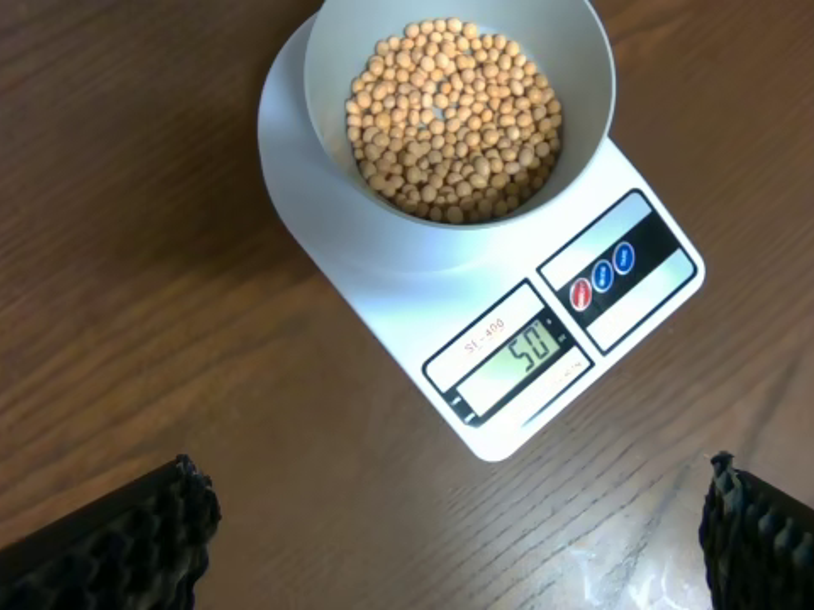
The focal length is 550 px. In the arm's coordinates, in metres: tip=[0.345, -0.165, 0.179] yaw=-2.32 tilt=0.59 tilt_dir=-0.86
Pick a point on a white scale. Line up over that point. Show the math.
White scale: pixel (506, 307)
Spot straight below the gripper: (436, 422)
Offset right in the picture ~ 0.032 m
Offset up in the picture ~ 0.055 m
Picture right, in the arm's axes = (cos(yaw), sin(yaw)) = (cos(-2.32), sin(-2.32)) = (-0.681, -0.732)
Picture up, in the arm's axes = (-sin(yaw), cos(yaw)) = (0.732, -0.681)
Move = offset right * picture right + offset up * picture up = 0.032 * (-0.681, -0.732) + 0.055 * (0.732, -0.681) = (0.018, -0.061) m
New position = tip + move = (0.345, -0.165) + (0.018, -0.061) = (0.363, -0.226) m
Length of the move = sqrt(0.018**2 + (-0.061)**2) = 0.064 m
Lined up before moving (within 0.02 m)? 0.064 >= 0.02, so no
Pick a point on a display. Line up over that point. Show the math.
Display: pixel (533, 346)
Spot straight below the gripper: (436, 422)
Offset right in the picture ~ 0.046 m
Offset up in the picture ~ 0.037 m
Picture right, in the arm's axes = (cos(yaw), sin(yaw)) = (cos(-2.32), sin(-2.32)) = (-0.681, -0.732)
Picture up, in the arm's axes = (-sin(yaw), cos(yaw)) = (0.732, -0.681)
Move = offset right * picture right + offset up * picture up = 0.046 * (-0.681, -0.732) + 0.037 * (0.732, -0.681) = (-0.004, -0.059) m
New position = tip + move = (0.345, -0.165) + (-0.004, -0.059) = (0.341, -0.224) m
Length of the move = sqrt((-0.004)**2 + (-0.059)**2) = 0.059 m
Lined up before moving (within 0.02 m)? 0.059 >= 0.02, so no
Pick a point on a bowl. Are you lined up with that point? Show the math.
Bowl: pixel (555, 26)
Spot straight below the gripper: (436, 422)
Offset right in the picture ~ 0.046 m
Offset up in the picture ~ 0.169 m
Picture right, in the arm's axes = (cos(yaw), sin(yaw)) = (cos(-2.32), sin(-2.32)) = (-0.681, -0.732)
Picture up, in the arm's axes = (-sin(yaw), cos(yaw)) = (0.732, -0.681)
Move = offset right * picture right + offset up * picture up = 0.046 * (-0.681, -0.732) + 0.169 * (0.732, -0.681) = (0.092, -0.149) m
New position = tip + move = (0.345, -0.165) + (0.092, -0.149) = (0.437, -0.314) m
Length of the move = sqrt(0.092**2 + (-0.149)**2) = 0.175 m
Lined up (within 0.02 m)? 0.175 >= 0.02, so no
